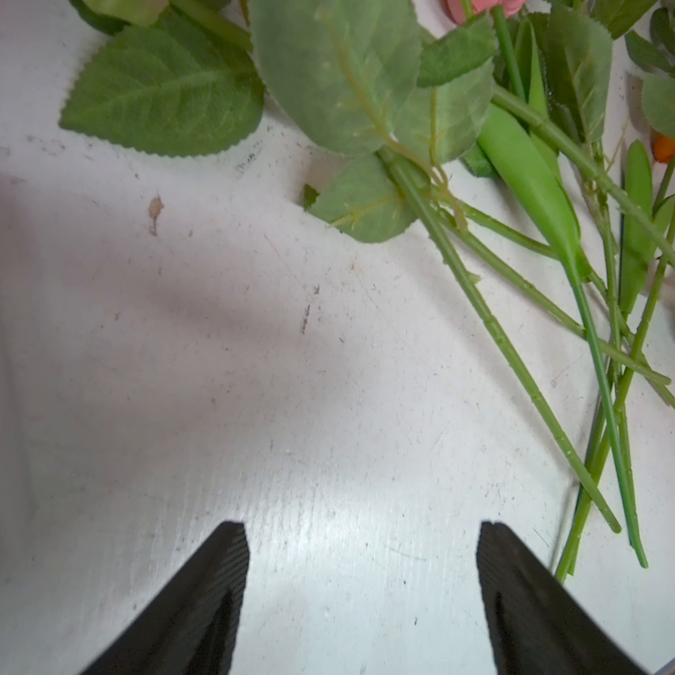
up/down in my cam frame to face the green stem at (404, 177)
Tell me briefly.
Answer:
Shift up, then it points at the green stem at (404, 177).
Suppose you drive the end effector forward by 6 inches. Would you still come up short of the green stem at (404, 177)? Write 1 for yes and 0 for no.
Answer:
0
Is the green stem at (404, 177) on the left or right of the gripper as seen in the photo? Tell me briefly.
Answer:
Hmm, right.
